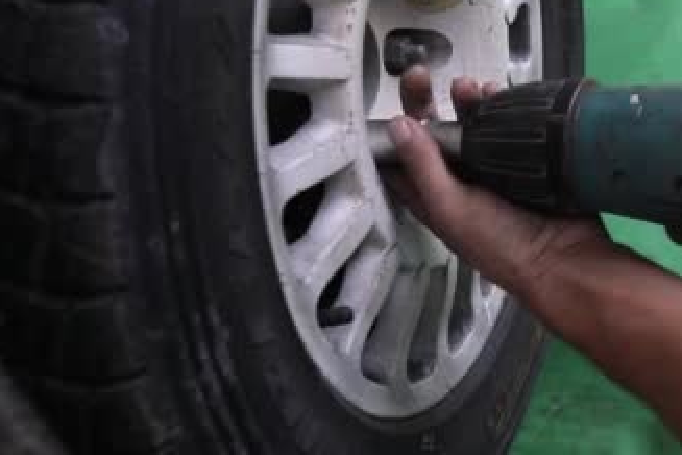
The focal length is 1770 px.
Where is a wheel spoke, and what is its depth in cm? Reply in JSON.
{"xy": [397, 330], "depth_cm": 105.4}
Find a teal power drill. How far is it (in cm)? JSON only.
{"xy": [632, 159], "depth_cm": 94.4}
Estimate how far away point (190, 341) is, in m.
0.84
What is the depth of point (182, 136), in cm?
83.2
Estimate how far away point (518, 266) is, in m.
0.99
